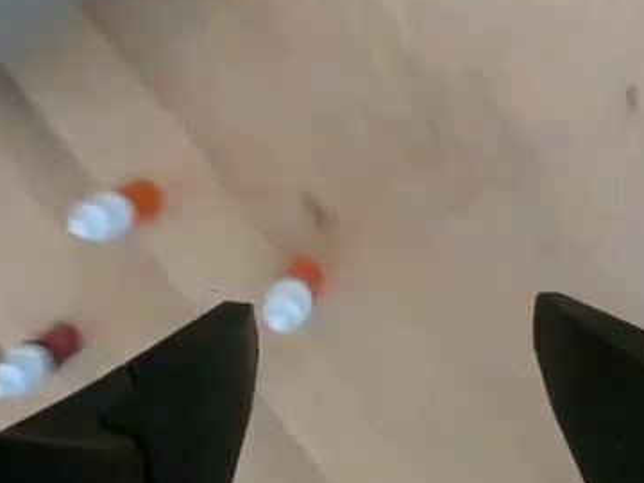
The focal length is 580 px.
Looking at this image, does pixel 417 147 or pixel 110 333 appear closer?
pixel 417 147

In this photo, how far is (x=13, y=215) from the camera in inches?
10.11

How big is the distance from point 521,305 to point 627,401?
0.543 feet

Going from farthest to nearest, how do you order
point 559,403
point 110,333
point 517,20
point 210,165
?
point 110,333, point 210,165, point 517,20, point 559,403

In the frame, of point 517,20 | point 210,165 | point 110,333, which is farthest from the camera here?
point 110,333

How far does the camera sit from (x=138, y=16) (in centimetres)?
22.6

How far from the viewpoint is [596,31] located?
205 mm

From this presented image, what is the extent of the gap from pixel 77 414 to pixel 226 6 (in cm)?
19.2

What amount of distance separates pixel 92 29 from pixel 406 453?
0.737 feet

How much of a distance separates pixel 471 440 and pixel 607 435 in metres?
0.188

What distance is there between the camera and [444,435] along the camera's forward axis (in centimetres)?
25.8

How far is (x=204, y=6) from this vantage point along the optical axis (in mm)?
221

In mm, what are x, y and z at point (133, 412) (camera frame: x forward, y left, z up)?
(63, 20, -18)

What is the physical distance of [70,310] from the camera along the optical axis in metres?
0.266

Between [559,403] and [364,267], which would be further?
[364,267]

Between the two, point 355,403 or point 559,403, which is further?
point 355,403

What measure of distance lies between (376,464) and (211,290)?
10.9 cm

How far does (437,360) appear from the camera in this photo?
248mm

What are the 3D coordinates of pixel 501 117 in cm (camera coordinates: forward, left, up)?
(21.9, -7.0, 4.8)

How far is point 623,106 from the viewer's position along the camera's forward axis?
0.692 feet

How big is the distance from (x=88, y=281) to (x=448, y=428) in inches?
6.75

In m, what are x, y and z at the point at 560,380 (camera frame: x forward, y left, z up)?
(0.094, -0.039, -0.023)

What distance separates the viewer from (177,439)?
0.221 ft
